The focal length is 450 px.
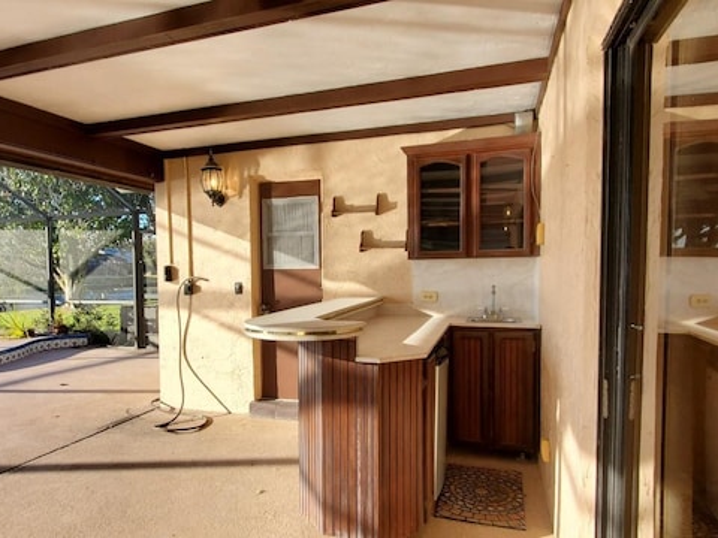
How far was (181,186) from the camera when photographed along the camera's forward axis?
3.98 m

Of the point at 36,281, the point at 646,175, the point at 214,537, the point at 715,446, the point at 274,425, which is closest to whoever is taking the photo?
the point at 715,446

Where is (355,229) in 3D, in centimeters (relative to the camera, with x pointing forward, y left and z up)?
(366, 5, 32)

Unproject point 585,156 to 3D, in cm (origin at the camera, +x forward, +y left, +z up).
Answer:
(155, -73, 37)

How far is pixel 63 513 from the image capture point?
2.31m

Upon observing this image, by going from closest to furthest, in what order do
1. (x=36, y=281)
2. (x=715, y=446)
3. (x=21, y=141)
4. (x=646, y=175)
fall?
(x=715, y=446) → (x=646, y=175) → (x=21, y=141) → (x=36, y=281)

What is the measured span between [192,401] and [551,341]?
3.09m

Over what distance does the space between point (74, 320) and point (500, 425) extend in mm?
6946

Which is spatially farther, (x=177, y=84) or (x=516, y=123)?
(x=516, y=123)

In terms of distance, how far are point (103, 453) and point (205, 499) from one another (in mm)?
1095

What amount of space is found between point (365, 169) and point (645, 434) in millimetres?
2722

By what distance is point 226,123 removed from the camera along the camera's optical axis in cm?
313

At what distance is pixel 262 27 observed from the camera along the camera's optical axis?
74.6 inches

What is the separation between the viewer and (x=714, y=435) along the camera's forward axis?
1.00 m

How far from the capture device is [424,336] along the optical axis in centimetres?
242

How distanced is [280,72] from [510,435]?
105 inches

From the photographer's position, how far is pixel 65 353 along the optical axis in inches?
255

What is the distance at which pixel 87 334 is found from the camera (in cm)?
700

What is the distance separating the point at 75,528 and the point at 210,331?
1961 millimetres

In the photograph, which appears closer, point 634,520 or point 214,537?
point 634,520

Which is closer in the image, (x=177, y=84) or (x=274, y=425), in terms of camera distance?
(x=177, y=84)

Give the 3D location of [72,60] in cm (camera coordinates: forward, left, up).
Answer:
(193, 132, 96)

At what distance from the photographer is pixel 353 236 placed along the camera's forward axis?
3660mm
